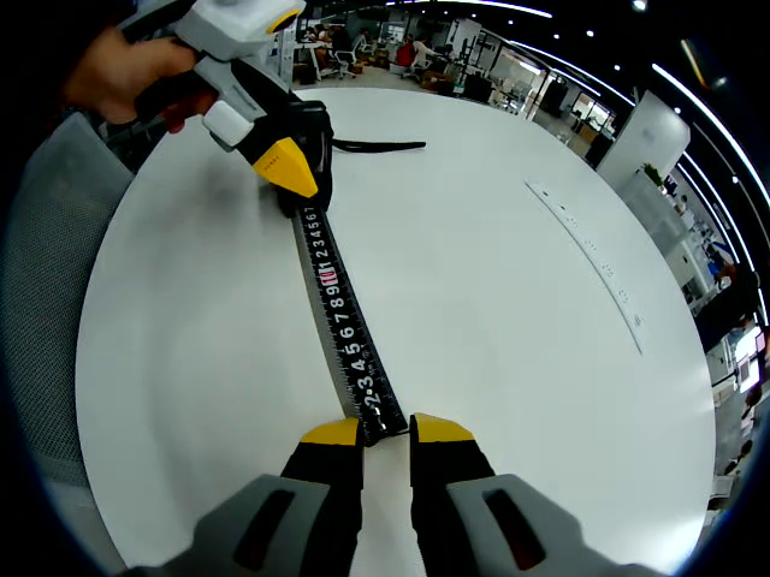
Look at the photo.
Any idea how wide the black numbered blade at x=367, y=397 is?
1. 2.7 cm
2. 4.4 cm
1. 2.7 cm
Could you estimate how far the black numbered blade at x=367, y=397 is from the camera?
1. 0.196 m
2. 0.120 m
2. 0.120 m
